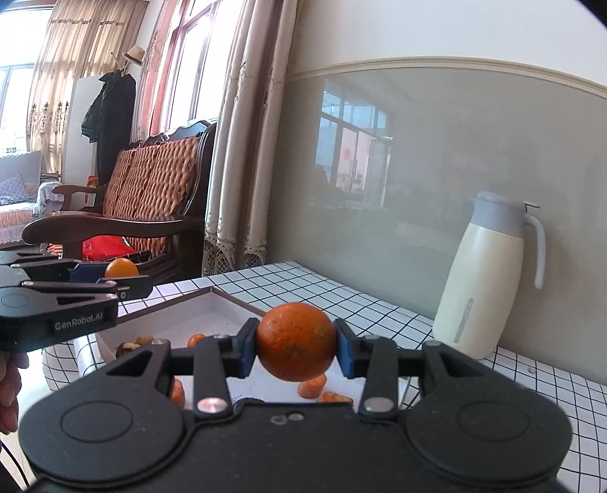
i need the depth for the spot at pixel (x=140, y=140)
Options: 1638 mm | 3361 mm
1638 mm
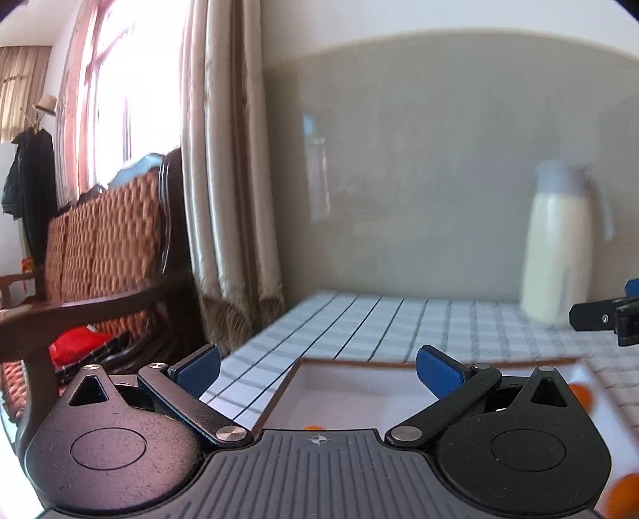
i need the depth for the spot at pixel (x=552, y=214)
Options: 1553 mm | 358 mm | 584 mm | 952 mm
358 mm
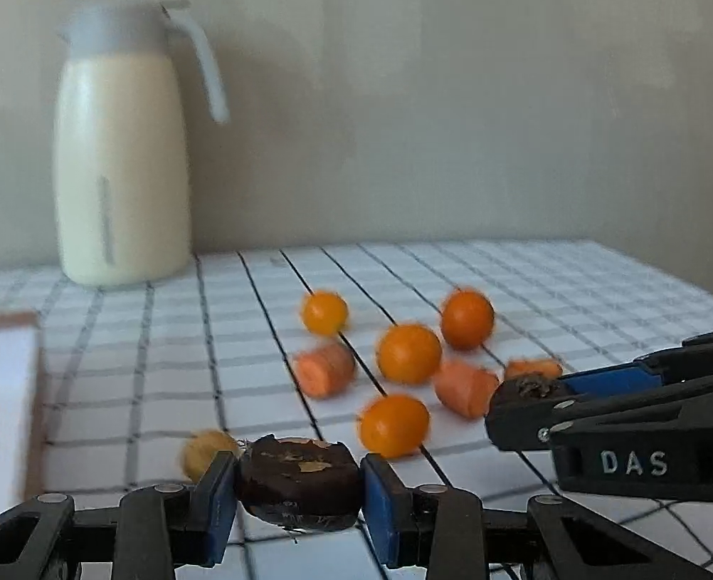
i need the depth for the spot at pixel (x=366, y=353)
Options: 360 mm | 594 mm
360 mm
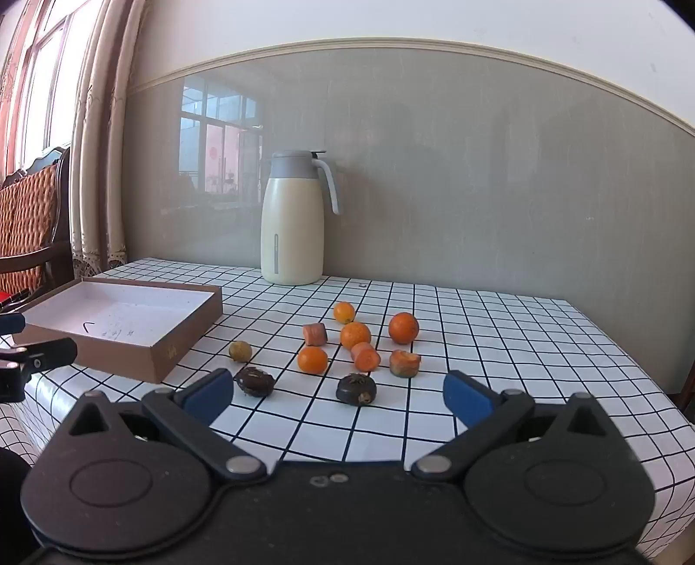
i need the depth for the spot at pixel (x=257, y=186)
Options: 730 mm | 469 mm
730 mm
